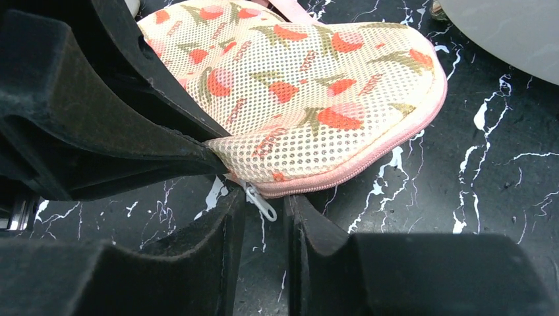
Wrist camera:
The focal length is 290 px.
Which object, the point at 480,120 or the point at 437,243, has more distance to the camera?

the point at 480,120

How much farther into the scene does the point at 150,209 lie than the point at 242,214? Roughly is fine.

5 inches

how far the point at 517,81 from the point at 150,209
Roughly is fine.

14 inches

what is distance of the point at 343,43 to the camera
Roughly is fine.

8 inches

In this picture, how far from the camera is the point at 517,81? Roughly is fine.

10 inches

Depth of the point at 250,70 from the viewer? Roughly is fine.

8 inches

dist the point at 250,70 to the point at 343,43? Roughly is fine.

3 inches

